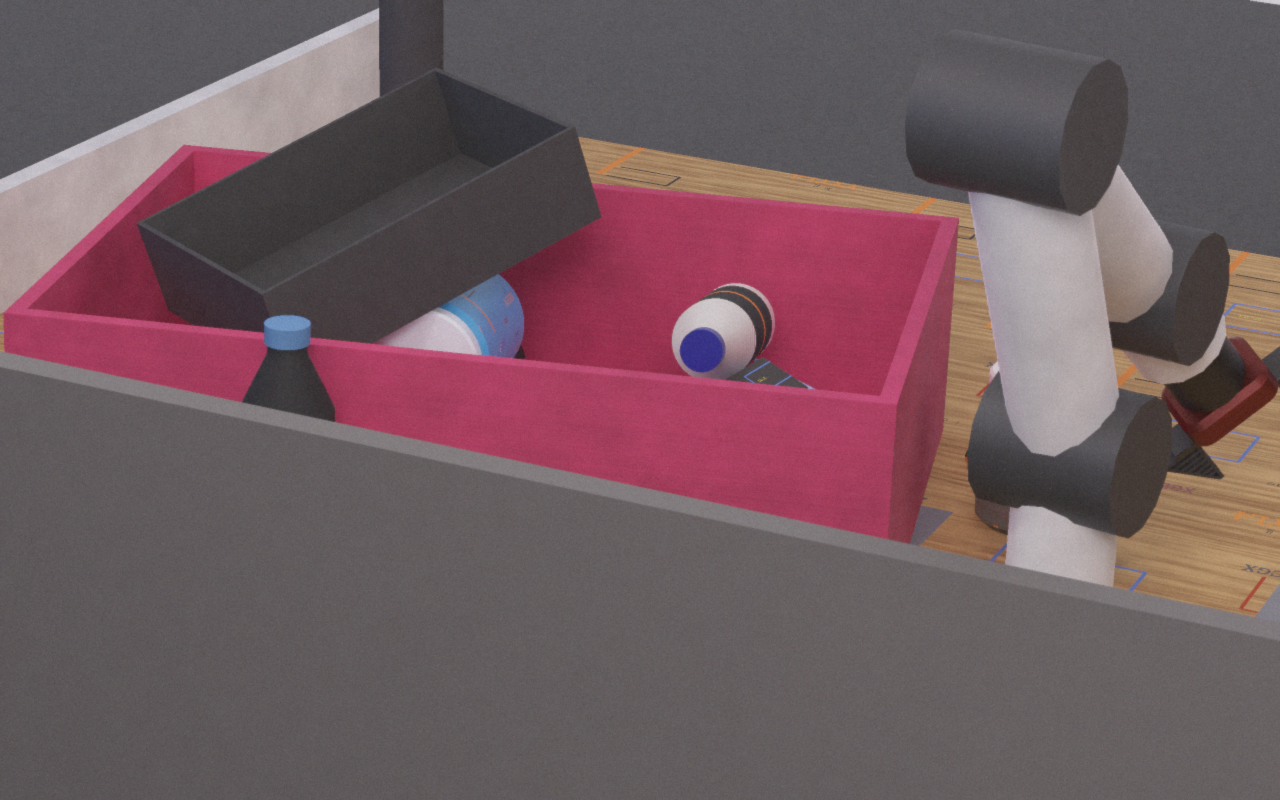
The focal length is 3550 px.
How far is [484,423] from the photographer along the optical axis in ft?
7.65

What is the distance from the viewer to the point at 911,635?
5.630ft

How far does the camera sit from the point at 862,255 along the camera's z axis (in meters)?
2.65

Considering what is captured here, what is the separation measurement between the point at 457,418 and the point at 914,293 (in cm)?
46.7

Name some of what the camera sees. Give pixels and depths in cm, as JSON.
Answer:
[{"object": "bin", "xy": [364, 195], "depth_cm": 259.9}]

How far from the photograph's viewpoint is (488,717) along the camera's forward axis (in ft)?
6.03

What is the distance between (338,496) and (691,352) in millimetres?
642

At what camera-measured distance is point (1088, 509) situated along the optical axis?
2.12m

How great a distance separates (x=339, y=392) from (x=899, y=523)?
0.39 m

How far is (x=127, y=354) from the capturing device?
2363 millimetres

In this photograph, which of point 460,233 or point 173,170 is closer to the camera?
point 460,233

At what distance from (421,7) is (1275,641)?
4.057ft

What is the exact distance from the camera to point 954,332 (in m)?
2.91

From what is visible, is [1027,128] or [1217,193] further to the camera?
[1217,193]

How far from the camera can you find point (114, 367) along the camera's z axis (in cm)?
236.8

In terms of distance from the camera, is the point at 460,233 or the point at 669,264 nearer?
the point at 460,233

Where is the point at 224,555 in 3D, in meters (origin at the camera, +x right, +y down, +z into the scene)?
(-0.219, 0.082, 1.876)

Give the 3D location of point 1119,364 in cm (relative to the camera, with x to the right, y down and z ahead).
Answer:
(38.5, -2.9, 285.5)
